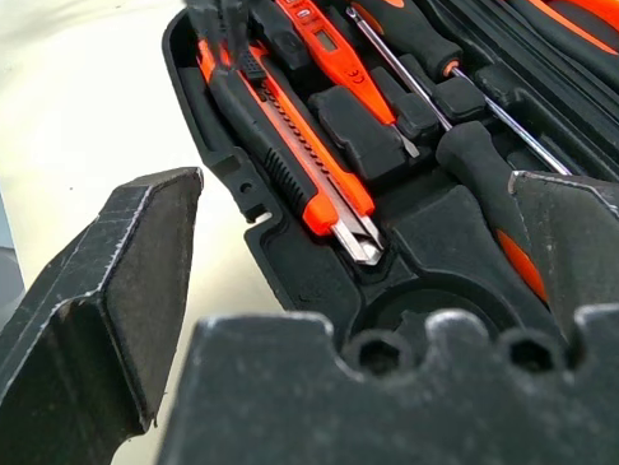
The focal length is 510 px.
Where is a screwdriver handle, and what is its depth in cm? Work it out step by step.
Position in the image: (387, 9)
Edges: (382, 35), (414, 2)
Size in the image = √((414 − 382)² + (35 − 2)²) = 46 px
Physical size ≈ 2.3 cm
Distance from the camera = focal length × physical size ÷ size in the image = 510 × 2.3 ÷ 46 = 25.5 cm
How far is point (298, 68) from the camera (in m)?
0.25
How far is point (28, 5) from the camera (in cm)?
32.6
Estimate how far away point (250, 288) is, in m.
0.21
